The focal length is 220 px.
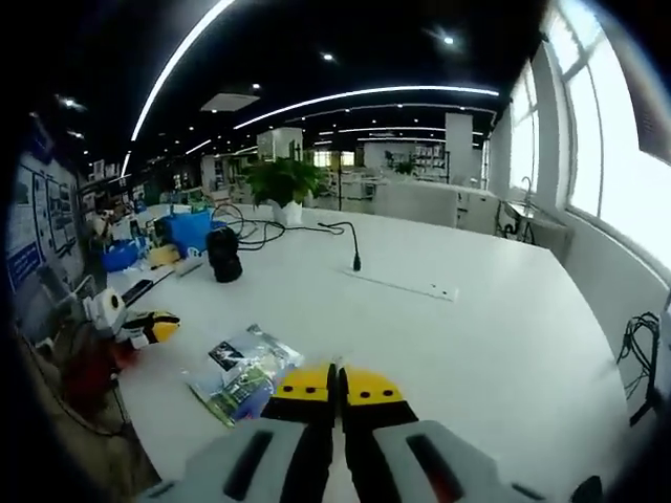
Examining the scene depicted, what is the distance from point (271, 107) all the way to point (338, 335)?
17.377 ft

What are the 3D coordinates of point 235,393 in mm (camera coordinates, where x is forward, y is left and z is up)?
(226, 149, -179)

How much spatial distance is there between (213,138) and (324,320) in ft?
21.525

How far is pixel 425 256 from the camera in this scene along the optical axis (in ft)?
2.132

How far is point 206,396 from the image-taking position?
0.677 feet

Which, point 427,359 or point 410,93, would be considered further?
point 410,93

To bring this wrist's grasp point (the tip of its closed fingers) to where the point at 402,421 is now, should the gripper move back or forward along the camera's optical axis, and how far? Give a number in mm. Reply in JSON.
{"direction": "back", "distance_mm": 71}

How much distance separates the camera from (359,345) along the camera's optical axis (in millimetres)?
339

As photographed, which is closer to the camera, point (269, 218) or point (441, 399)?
point (441, 399)

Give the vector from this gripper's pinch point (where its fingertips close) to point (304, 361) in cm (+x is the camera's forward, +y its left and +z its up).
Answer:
(18.0, 7.7, -10.1)

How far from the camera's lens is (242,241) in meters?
0.802

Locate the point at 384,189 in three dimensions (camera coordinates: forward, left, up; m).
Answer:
(1.160, -0.200, 0.378)

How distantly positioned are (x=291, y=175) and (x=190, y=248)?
48.5 centimetres

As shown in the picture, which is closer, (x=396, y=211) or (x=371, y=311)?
(x=371, y=311)

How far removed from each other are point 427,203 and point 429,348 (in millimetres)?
884

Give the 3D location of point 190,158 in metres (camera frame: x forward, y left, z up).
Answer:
(4.754, 4.568, 2.898)

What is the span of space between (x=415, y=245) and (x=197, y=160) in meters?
6.787

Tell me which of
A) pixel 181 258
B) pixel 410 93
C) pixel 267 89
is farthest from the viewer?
pixel 410 93

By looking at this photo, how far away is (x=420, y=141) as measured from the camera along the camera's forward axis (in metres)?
4.871

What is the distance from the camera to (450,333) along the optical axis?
1.140 feet

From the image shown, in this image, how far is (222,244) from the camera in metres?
0.493

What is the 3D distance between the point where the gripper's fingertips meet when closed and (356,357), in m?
0.211

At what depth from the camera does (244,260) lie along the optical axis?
25.26 inches

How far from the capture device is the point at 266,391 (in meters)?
0.241

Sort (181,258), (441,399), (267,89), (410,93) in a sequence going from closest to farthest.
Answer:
1. (441,399)
2. (181,258)
3. (267,89)
4. (410,93)

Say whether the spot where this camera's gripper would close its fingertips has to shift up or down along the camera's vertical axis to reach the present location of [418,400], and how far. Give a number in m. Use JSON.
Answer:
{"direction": "down", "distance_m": 0.131}

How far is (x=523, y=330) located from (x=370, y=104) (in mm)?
5457
